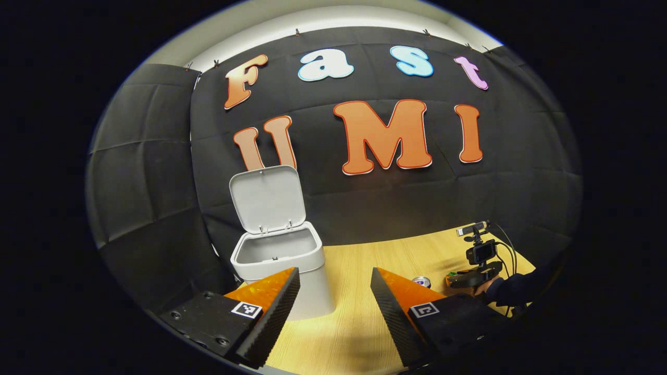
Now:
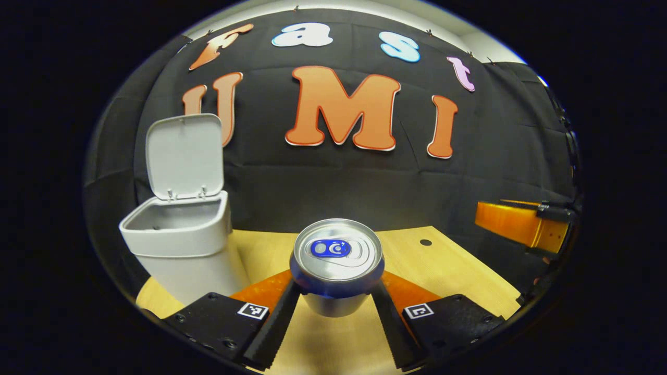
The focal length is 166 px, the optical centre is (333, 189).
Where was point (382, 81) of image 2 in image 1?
[410, 105]
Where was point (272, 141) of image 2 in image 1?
[330, 173]
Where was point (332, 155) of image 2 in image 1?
[381, 178]
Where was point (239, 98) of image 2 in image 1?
[293, 139]
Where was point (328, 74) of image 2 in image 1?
[364, 107]
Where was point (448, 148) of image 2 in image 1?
[478, 151]
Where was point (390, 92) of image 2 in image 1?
[418, 114]
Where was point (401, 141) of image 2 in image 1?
[436, 155]
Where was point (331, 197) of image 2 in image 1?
[387, 211]
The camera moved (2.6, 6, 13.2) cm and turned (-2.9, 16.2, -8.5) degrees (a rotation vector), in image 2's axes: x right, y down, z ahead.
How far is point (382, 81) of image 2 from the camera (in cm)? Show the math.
Match in image 1: (410, 105)
Lens distortion: too large to triangulate
Depth by eye ~ 44.4 cm
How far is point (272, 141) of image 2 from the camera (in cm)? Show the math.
Match in image 1: (330, 173)
Lens distortion: too large to triangulate
Depth by eye ~ 50.9 cm
